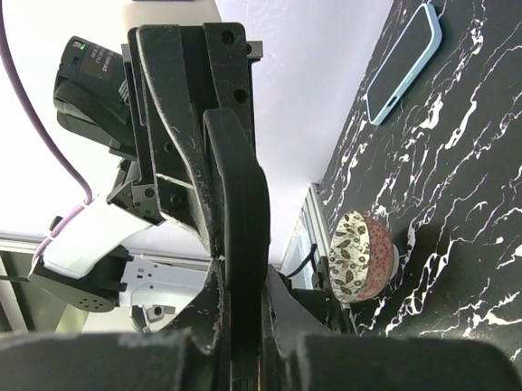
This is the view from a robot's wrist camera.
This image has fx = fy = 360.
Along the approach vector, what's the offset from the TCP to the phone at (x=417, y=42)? approx. 0.359 metres
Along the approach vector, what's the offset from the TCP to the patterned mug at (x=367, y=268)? approx. 0.127 metres
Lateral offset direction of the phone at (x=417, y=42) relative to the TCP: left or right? right
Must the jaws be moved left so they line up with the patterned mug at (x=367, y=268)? no
